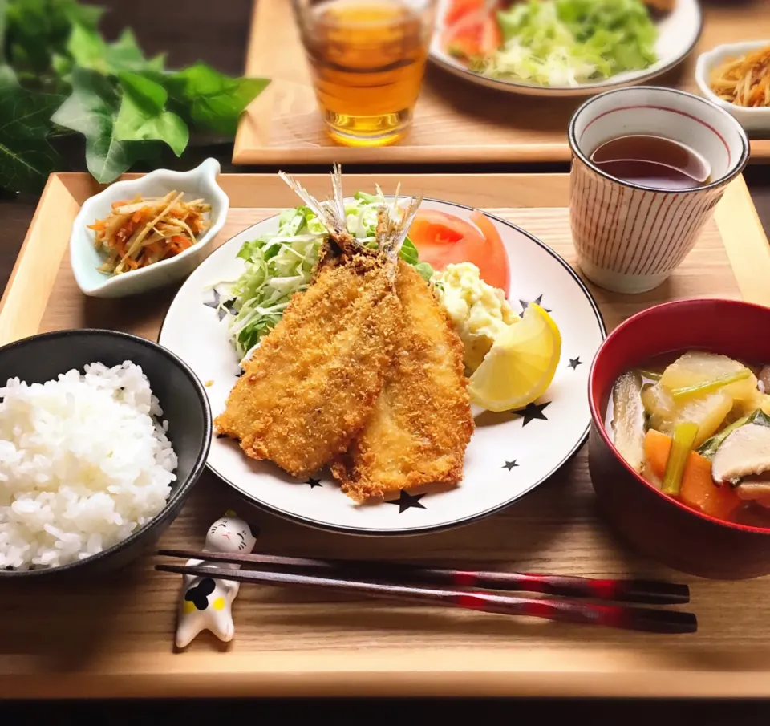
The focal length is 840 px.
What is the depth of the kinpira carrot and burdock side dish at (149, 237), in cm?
49.7
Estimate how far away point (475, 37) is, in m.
0.681
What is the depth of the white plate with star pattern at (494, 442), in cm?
41.0
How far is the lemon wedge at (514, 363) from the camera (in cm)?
41.5
